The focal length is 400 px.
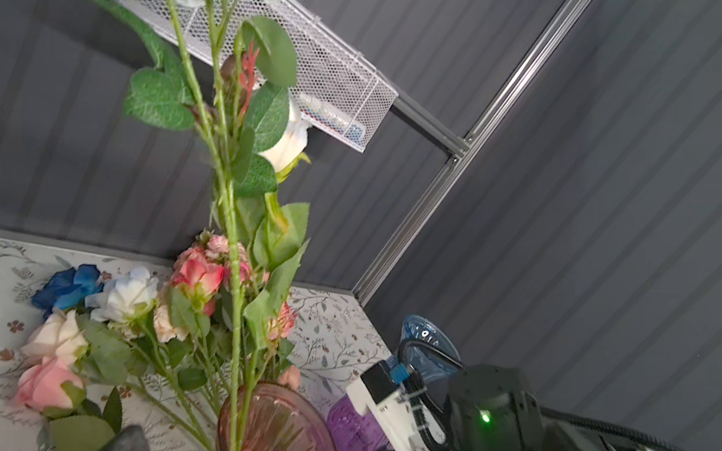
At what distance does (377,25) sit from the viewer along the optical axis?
2.241 feet

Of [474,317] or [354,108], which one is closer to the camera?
[354,108]

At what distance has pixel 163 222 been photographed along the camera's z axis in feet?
2.268

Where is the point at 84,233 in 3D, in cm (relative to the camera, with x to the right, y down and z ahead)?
(-45.1, 1.2, 62.6)

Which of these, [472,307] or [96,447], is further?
[472,307]

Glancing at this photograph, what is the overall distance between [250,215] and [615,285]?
72.3 cm

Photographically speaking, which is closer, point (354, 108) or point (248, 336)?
point (248, 336)

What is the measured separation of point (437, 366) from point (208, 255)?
41.1cm

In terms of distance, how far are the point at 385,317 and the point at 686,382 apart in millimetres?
609

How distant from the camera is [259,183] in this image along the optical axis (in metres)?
0.267

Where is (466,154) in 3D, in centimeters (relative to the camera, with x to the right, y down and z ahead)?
(25.4, -16.0, 97.6)

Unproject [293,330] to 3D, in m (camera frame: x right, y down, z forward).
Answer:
(-0.134, 0.192, 0.779)

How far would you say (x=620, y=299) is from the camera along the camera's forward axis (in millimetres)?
736

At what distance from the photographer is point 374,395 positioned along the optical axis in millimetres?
391

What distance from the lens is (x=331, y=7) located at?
0.625 meters

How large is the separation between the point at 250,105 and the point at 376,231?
2.586 feet

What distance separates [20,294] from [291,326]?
16.66 inches

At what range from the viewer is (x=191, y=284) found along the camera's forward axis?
56.2 centimetres

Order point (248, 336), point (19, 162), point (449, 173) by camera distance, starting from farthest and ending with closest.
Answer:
1. point (449, 173)
2. point (19, 162)
3. point (248, 336)

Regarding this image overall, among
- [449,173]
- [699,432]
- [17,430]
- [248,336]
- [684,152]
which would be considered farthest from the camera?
[449,173]

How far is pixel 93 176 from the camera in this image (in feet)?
1.914

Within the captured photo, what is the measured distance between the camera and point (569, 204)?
0.825m

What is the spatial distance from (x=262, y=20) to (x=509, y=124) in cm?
83.5
